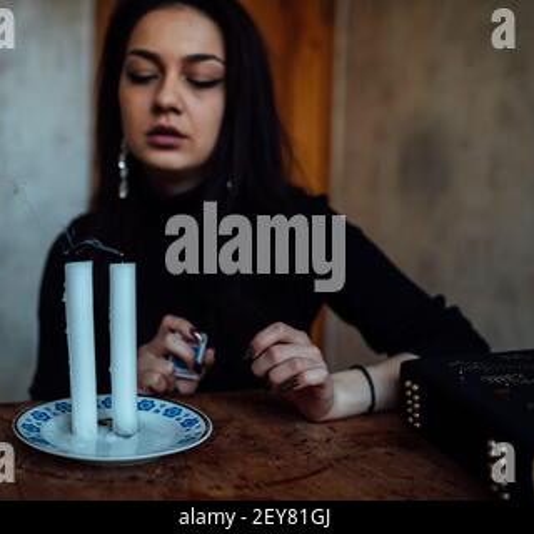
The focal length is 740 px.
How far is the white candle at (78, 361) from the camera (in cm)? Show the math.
Opposite edges: (77, 261), (83, 438)
Actual size ≈ 16.4 cm
Apparent size = sqrt((83 - 77)^2 + (438 - 261)^2) = 177 px
Distance from the camera = focal length * actual size / apparent size = 740 * 16.4 / 177 = 68.6 cm
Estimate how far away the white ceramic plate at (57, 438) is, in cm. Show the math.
Opposite edges: (13, 428), (213, 428)
Actual size ≈ 20.2 cm
Apparent size = 213 - 13 = 200 px
Distance from the camera = focal length * actual size / apparent size = 740 * 20.2 / 200 = 74.7 cm
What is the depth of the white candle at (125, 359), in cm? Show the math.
Opposite edges: (122, 262), (124, 435)
Actual size ≈ 16.4 cm
Apparent size = sqrt((124 - 122)^2 + (435 - 262)^2) = 173 px
Distance from the camera = focal length * actual size / apparent size = 740 * 16.4 / 173 = 70.2 cm
